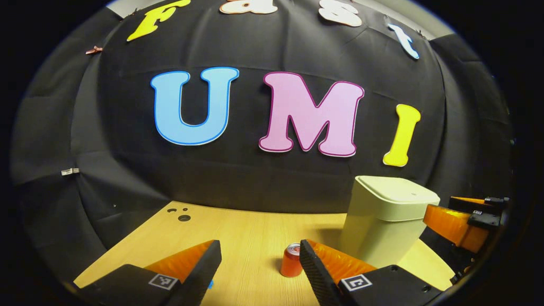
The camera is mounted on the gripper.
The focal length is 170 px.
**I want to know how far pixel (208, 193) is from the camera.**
around 26.7 inches

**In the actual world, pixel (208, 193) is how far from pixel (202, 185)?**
around 1.8 inches

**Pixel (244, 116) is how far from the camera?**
around 22.5 inches

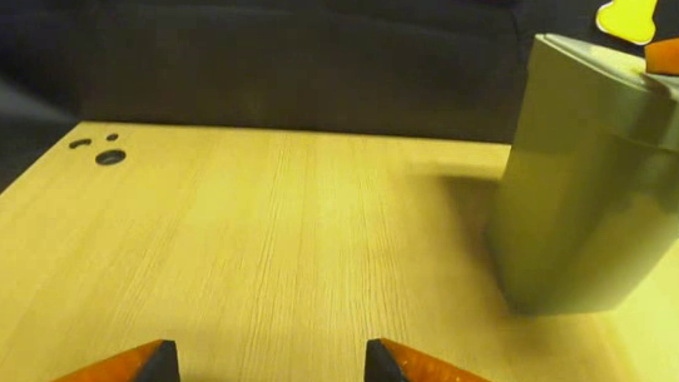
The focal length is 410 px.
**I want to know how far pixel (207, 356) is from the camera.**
around 13.2 inches

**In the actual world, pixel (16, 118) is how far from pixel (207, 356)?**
around 27.0 inches

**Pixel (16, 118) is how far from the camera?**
around 24.3 inches

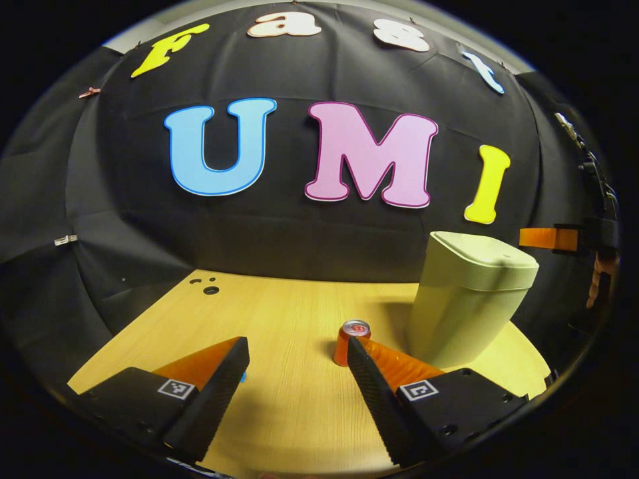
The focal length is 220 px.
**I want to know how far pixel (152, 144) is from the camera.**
around 18.5 inches

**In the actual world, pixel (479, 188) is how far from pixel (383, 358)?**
around 26.9 inches

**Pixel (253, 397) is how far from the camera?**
around 10.9 inches

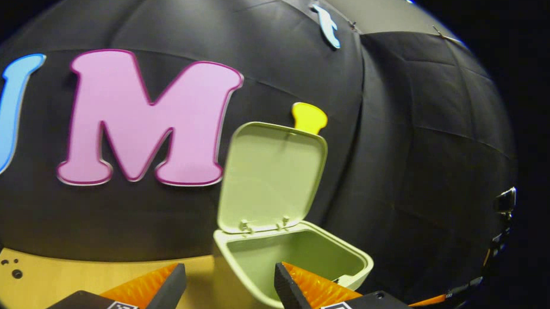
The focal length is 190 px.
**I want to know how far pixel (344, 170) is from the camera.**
around 28.2 inches

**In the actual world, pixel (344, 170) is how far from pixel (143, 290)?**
around 29.1 inches

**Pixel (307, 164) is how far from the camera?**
around 13.0 inches

